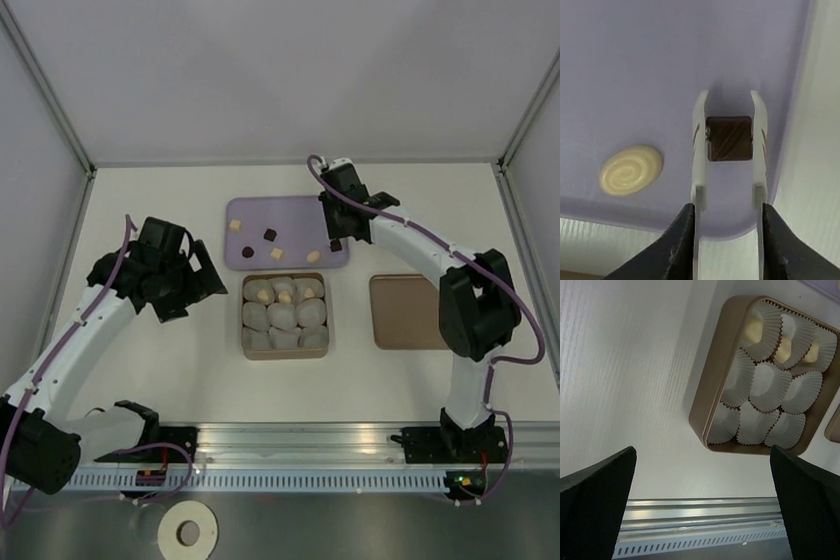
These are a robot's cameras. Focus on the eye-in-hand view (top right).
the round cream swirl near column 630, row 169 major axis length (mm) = 40
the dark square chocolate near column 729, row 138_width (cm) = 2.5
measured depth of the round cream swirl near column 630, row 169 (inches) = 9.2
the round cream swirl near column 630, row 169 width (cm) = 2.7
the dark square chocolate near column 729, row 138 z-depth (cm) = 23.1
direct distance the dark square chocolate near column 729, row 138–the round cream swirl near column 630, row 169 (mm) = 60
